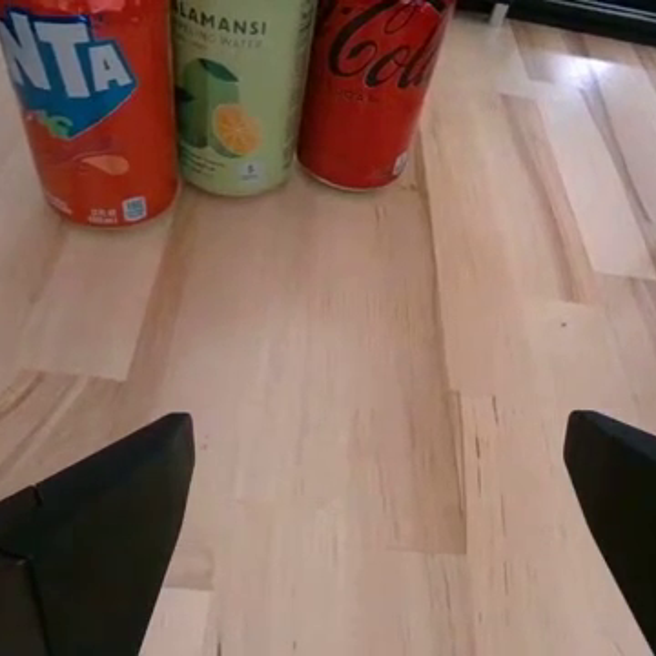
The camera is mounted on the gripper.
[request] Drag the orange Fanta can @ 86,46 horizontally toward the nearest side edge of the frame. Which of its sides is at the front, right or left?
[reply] left
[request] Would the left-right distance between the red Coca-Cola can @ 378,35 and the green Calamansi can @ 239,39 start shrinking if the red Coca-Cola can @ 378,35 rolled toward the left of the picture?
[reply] yes
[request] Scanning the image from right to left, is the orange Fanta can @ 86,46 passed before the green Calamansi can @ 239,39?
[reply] no
